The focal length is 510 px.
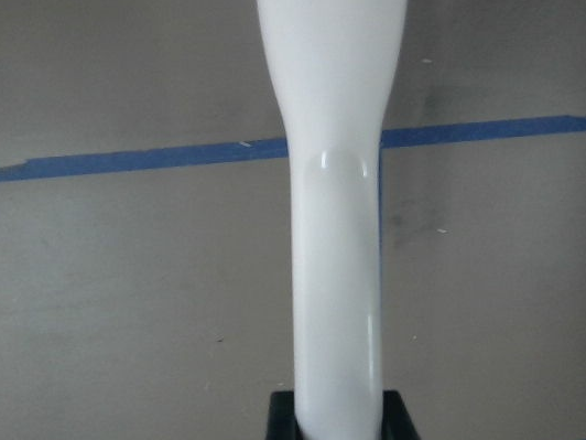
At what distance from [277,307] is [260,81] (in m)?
0.12

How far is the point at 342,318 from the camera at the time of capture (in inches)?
5.45

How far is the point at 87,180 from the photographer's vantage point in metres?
0.26

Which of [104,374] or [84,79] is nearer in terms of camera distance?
[84,79]

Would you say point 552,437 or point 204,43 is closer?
point 204,43

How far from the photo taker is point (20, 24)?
231 mm

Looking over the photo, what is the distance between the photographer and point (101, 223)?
0.863ft

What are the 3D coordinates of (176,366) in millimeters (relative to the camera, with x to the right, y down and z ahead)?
(-68, 85, 295)

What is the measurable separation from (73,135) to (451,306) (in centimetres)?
23.4

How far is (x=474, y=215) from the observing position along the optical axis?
11.74 inches

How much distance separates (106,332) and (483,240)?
0.22 meters

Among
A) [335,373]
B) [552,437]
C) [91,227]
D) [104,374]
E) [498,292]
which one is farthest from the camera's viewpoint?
[552,437]

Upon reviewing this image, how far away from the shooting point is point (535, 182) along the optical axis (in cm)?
29.9

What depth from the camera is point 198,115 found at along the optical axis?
25.5 cm

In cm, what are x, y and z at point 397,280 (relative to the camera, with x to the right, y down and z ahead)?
(6.2, 3.6, 30.3)

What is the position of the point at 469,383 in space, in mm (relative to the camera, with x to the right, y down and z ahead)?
(118, 108, 336)

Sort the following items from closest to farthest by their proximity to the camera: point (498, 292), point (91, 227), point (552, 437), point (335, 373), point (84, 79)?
1. point (335, 373)
2. point (84, 79)
3. point (91, 227)
4. point (498, 292)
5. point (552, 437)

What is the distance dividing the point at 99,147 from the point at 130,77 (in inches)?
1.46

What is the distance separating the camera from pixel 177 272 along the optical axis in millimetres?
278

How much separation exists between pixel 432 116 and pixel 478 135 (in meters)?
0.03

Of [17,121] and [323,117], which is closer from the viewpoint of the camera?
[323,117]

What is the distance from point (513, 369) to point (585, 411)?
78 mm

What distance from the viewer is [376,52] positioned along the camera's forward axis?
14.2 centimetres
